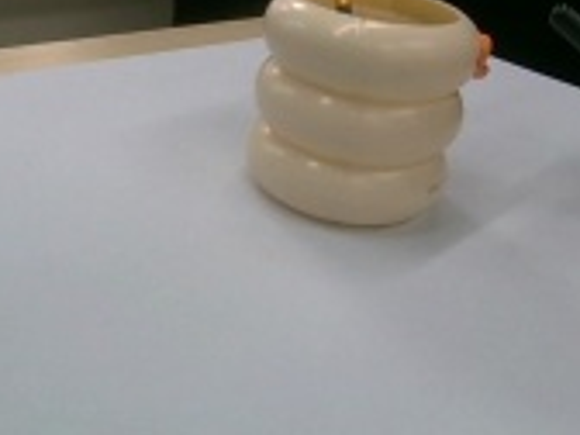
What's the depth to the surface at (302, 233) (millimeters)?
roughly 356 millimeters
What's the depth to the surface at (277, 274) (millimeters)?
roughly 322 millimeters
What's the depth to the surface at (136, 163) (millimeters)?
roughly 389 millimeters
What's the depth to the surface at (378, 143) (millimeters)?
roughly 341 millimeters
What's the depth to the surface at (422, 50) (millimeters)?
roughly 323 millimeters
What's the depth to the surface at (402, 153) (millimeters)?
roughly 346 millimeters
